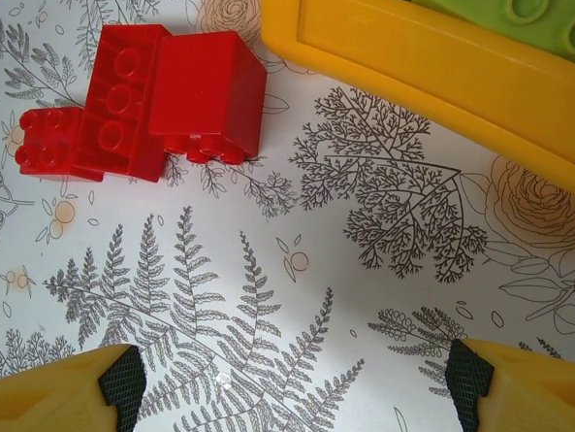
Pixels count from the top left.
Q: Would you say point [476, 430] is behind the bins at [443, 75], depth-wise, from the camera's view?
A: no
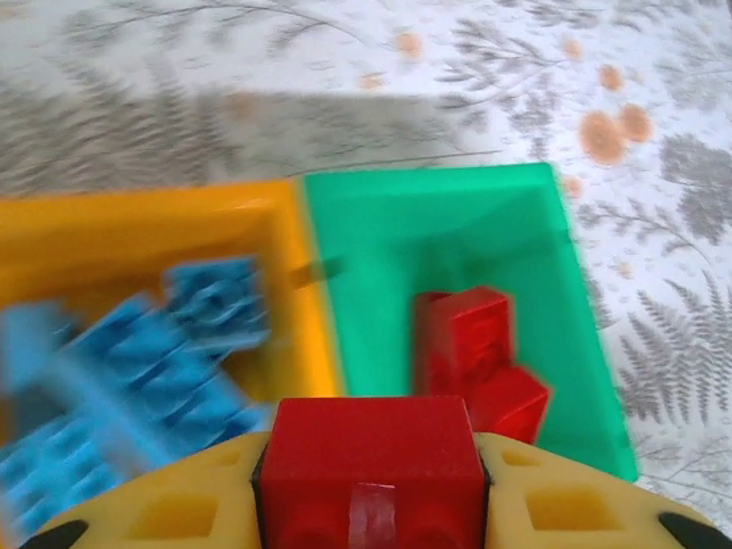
Q: Would you say the red lego at [370, 462] is behind the green container at [463, 251], depth-wise, from the camera's view?
A: no
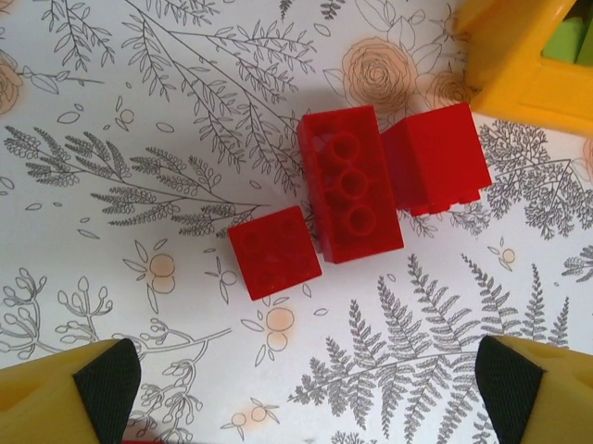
Q: Would you say point [483, 55] is behind the orange-yellow bin at [510, 65], depth-wise, from the camera's view?
A: yes
